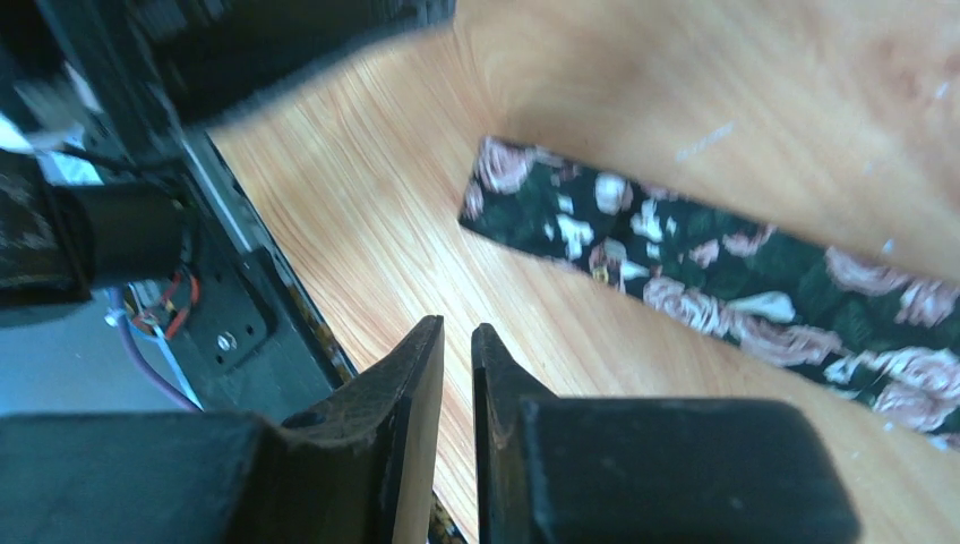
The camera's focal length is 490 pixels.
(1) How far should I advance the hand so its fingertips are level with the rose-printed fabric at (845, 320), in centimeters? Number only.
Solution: 1.0
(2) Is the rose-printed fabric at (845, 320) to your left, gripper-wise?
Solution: Nope.
